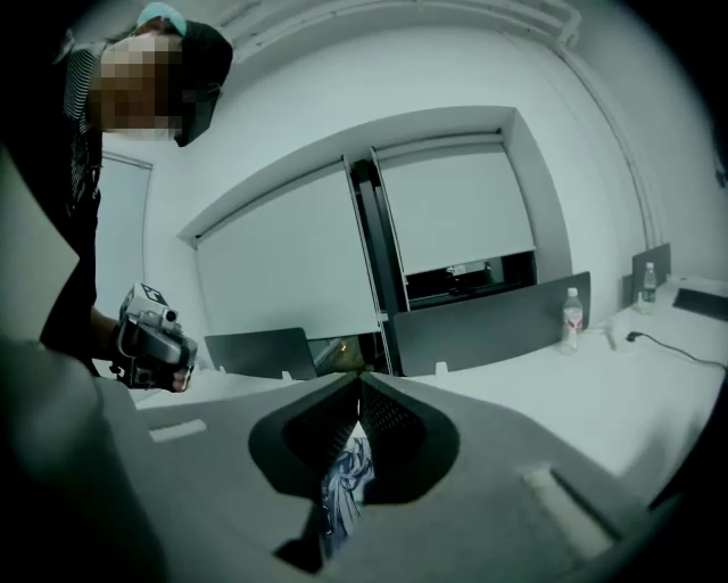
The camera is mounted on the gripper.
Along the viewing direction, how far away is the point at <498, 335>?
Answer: It's 0.467 m away.
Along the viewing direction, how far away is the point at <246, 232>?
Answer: It's 0.877 m away.
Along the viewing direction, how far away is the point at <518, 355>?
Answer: It's 0.458 m away.
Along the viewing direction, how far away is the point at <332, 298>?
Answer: It's 0.797 m away.
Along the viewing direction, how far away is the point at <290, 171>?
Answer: It's 0.730 m away.
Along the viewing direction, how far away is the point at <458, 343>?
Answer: It's 0.500 m away.
